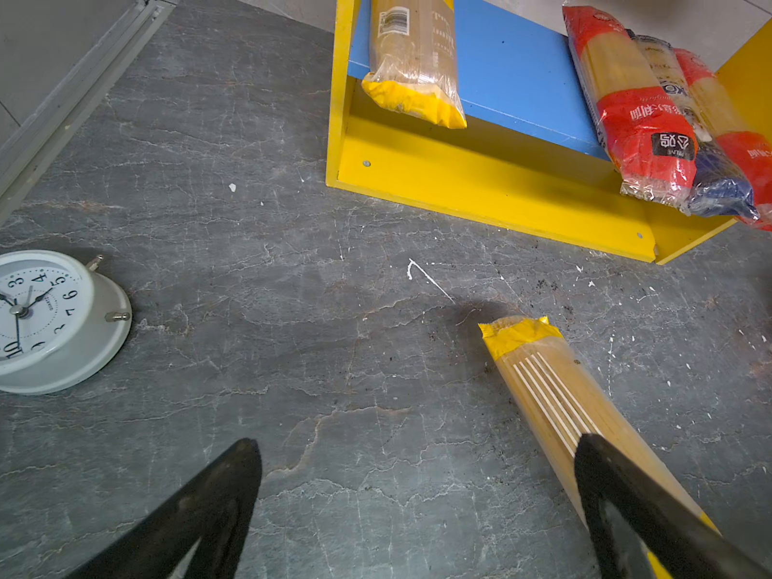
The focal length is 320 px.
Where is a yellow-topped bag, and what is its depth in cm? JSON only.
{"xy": [412, 85], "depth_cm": 22.9}
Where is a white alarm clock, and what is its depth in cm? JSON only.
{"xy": [46, 314], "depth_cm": 21.2}
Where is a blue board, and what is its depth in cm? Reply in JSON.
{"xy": [518, 83], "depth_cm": 33.1}
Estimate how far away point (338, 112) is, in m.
0.30
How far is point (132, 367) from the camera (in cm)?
24.9
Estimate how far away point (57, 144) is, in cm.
31.2
